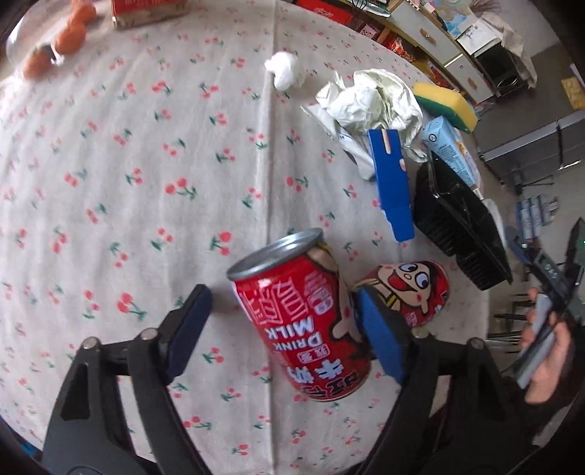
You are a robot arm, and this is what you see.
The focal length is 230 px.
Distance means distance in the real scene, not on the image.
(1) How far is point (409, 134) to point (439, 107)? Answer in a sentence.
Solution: The segment joining point (409, 134) and point (439, 107) has a length of 12.9 cm.
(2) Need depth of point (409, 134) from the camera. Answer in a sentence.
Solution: The estimated depth of point (409, 134) from the camera is 14.7 cm.
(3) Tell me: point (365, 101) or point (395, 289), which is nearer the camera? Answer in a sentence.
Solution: In the comparison between point (365, 101) and point (395, 289), the closer to the camera is point (395, 289).
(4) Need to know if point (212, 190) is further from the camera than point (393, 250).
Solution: No
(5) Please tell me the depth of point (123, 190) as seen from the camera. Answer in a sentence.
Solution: The scene depth at point (123, 190) is 10.8 cm.
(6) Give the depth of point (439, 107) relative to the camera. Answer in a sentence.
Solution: Point (439, 107) lies at roughly 19.7 cm from the camera.
